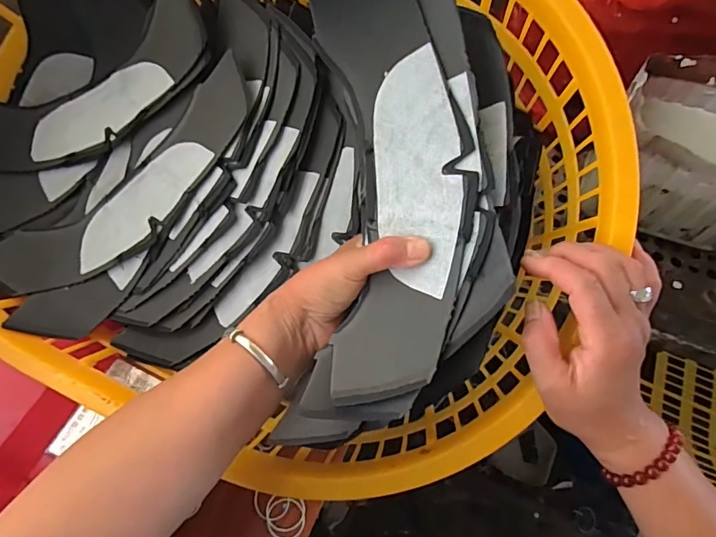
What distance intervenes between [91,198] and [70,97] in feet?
0.38

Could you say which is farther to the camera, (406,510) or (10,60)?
(406,510)

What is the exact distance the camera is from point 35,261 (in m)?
0.46

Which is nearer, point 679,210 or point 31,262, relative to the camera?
point 31,262

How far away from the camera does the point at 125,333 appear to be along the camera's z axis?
1.465 feet

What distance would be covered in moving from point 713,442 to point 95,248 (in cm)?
107.0

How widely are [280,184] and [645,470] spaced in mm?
360

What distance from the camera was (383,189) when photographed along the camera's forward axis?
1.104 feet

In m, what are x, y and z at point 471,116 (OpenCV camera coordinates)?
(0.075, -0.101, 0.311)

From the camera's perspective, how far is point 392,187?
33.3 centimetres

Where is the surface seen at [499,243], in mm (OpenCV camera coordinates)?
(90, -16, 298)

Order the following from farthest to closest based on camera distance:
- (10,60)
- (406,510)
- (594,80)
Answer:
(406,510)
(10,60)
(594,80)

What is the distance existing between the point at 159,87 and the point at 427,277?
0.35 m

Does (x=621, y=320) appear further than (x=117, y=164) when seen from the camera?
No

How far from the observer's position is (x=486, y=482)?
121.2 centimetres

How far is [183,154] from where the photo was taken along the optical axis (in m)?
0.46

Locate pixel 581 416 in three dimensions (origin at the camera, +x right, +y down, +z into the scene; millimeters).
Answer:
(142, 94, 296)

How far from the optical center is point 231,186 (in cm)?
44.6

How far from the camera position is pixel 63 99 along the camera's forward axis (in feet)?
1.67

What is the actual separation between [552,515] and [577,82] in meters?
1.16

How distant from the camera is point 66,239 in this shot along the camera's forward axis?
0.47m

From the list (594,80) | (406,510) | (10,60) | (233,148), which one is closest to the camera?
(594,80)

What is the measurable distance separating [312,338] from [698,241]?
54.1 centimetres
